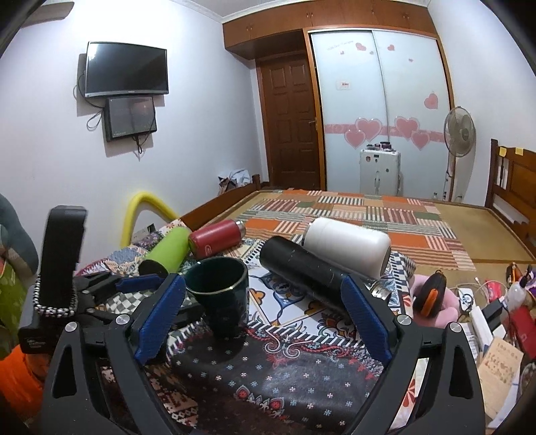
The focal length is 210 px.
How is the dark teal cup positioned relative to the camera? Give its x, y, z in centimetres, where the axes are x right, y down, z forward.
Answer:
[-5.5, 7.7, 24.9]
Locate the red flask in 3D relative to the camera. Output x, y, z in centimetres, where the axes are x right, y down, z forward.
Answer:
[-10.6, 3.8, 41.1]
